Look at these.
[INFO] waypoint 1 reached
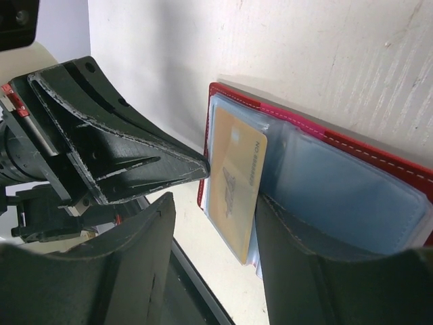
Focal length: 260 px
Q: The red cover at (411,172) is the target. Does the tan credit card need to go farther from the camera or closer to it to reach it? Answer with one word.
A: closer
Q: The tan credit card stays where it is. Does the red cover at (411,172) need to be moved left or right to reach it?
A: left
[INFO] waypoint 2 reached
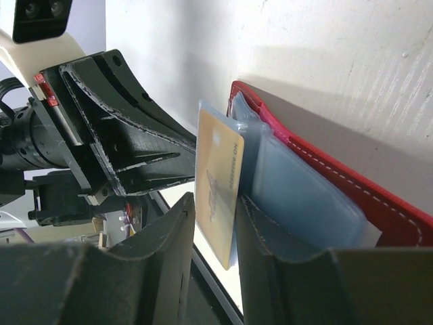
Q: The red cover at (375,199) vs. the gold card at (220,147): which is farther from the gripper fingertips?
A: the red cover
